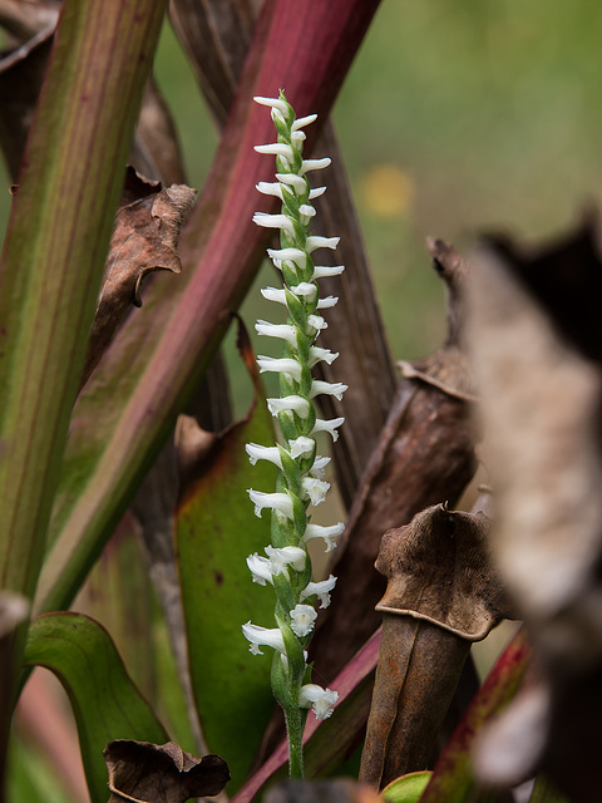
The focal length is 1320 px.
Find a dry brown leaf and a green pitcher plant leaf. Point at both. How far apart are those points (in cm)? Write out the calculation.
Dry brown leaf: at (404, 477), depth ≈ 28.1 cm
Green pitcher plant leaf: at (225, 581), depth ≈ 27.5 cm
Offset in the image plane ≈ 4.4 cm
Depth offset = 28.1 − 27.5 = 0.6 cm
Distance = √(offset in the image plane² + depth offset²) = √(4.4² + 0.6²) = 4.4 cm
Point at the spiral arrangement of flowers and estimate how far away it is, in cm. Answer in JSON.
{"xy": [292, 428], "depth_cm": 22.0}
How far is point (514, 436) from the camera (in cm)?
14.9
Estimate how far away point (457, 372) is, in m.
0.29
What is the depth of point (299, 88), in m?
0.28
